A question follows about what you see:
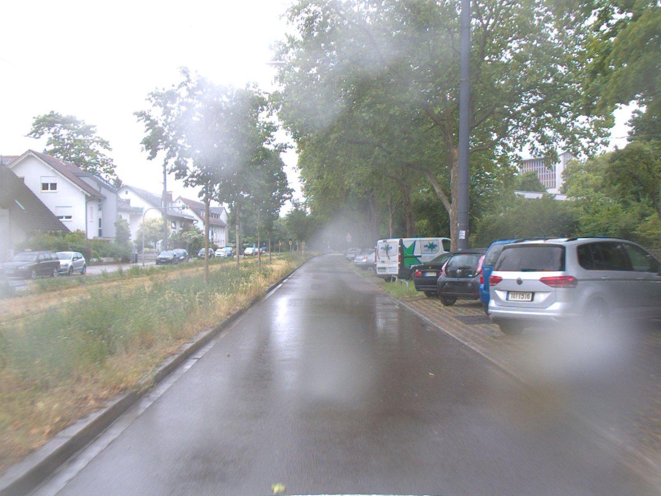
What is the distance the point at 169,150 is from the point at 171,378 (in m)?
10.5

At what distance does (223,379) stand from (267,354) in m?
2.01

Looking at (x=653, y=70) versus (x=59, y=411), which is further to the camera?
(x=653, y=70)

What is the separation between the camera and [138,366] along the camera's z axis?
7.02m

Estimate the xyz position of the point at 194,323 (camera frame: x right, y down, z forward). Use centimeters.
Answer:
(-236, 124, 1177)

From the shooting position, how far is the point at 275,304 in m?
18.8

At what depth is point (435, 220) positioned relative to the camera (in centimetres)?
5210

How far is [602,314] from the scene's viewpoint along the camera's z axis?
406 inches

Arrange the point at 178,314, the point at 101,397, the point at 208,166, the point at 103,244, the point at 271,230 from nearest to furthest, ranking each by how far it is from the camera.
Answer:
the point at 101,397 < the point at 178,314 < the point at 208,166 < the point at 271,230 < the point at 103,244

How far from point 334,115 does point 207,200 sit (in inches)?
565

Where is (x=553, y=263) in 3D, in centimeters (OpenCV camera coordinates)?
(361, 24, 1101)

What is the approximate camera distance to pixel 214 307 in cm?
1368

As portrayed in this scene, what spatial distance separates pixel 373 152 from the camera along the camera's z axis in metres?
31.6

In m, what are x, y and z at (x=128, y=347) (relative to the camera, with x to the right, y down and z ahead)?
(-2.69, 1.26, 9.03)

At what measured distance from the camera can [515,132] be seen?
33.1m

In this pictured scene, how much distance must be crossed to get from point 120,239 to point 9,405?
214 feet

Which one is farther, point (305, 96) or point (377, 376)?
point (305, 96)

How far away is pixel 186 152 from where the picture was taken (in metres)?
16.8

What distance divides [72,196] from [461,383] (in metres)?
70.2

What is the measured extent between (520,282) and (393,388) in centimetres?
453

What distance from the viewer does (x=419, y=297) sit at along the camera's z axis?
835 inches

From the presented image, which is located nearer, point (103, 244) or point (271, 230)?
point (271, 230)

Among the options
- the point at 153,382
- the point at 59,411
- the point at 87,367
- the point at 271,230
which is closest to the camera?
the point at 59,411
